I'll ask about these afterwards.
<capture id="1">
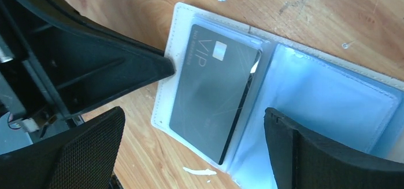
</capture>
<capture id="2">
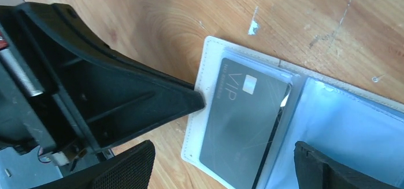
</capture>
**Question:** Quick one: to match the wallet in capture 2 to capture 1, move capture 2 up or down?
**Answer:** up

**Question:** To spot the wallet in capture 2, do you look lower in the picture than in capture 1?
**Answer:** yes

